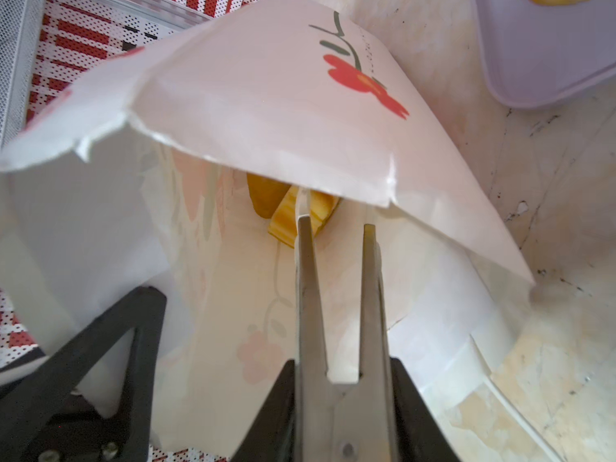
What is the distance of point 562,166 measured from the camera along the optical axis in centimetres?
13.1

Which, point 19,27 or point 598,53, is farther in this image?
point 19,27

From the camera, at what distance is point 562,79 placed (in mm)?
129

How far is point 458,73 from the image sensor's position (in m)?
0.188

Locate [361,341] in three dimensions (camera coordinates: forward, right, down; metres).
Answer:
(0.086, 0.017, 0.032)

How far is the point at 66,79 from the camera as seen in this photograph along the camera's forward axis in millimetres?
543

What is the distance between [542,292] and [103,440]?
223mm

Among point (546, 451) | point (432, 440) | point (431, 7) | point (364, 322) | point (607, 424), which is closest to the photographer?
point (432, 440)

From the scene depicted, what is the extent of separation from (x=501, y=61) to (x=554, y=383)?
0.177m

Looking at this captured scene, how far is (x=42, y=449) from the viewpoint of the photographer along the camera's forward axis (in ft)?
0.390

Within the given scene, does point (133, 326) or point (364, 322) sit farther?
point (133, 326)

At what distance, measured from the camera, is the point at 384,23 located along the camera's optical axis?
0.882ft

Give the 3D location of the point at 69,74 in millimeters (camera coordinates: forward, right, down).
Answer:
(545, -429, -268)

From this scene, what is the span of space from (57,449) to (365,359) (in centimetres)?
12.8

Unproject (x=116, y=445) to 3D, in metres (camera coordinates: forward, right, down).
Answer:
(0.137, -0.084, 0.089)

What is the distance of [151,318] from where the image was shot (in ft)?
0.465

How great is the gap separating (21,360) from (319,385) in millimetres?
124

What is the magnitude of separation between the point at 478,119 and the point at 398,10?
0.494ft

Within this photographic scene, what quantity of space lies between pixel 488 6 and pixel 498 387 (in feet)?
0.751

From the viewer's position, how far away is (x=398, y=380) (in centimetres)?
7.9

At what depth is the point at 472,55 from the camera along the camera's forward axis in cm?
17.9

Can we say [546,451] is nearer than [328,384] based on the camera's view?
No

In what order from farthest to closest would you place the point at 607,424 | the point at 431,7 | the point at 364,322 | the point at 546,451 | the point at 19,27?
the point at 19,27 → the point at 431,7 → the point at 546,451 → the point at 607,424 → the point at 364,322
